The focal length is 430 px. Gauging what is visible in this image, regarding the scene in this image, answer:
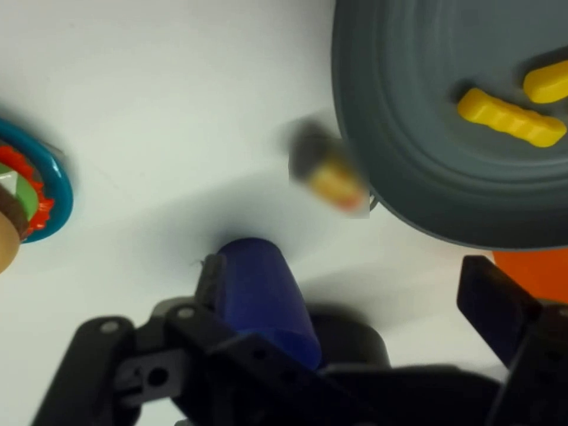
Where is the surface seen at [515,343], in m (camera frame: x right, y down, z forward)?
(0.066, 0.038, 0.129)

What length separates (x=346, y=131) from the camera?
16.4 centimetres

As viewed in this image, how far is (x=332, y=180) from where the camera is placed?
0.235 m

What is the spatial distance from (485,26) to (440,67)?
21 millimetres

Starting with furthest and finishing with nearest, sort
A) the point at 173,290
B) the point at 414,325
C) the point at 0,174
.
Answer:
the point at 414,325, the point at 173,290, the point at 0,174

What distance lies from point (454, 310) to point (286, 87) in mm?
272

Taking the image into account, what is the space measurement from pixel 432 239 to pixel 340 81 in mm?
203

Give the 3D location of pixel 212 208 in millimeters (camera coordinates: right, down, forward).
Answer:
(-46, -3, 275)

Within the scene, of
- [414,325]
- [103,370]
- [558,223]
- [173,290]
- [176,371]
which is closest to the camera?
[103,370]

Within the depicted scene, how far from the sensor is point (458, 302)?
0.164 metres

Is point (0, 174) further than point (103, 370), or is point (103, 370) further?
point (0, 174)

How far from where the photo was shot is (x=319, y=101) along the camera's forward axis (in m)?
0.232

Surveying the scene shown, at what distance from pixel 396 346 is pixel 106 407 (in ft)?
1.264

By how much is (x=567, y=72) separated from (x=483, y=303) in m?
0.107

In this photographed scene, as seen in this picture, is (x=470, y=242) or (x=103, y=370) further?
(x=470, y=242)

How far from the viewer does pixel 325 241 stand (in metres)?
0.310

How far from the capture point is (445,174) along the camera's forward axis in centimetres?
22.3

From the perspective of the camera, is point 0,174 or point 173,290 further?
point 173,290

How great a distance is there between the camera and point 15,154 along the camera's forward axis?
21.0 centimetres

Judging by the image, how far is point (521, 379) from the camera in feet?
0.286

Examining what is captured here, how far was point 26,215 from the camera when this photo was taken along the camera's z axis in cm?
21.8

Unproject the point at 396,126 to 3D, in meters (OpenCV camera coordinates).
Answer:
(0.049, -0.038, 0.193)

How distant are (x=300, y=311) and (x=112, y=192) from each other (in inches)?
5.26
